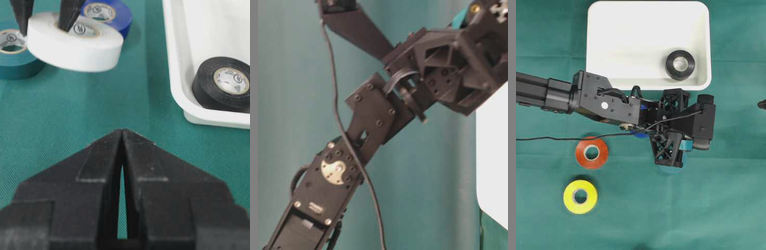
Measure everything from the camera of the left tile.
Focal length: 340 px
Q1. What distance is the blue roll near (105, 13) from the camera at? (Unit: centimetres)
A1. 40.2 centimetres

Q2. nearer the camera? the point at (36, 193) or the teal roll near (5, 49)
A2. the point at (36, 193)

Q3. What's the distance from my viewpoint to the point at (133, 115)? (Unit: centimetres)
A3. 33.0 centimetres

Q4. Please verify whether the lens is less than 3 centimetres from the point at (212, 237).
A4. no

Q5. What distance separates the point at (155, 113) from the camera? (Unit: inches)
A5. 13.2 inches

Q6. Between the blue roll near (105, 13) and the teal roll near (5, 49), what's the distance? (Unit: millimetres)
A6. 125 millimetres

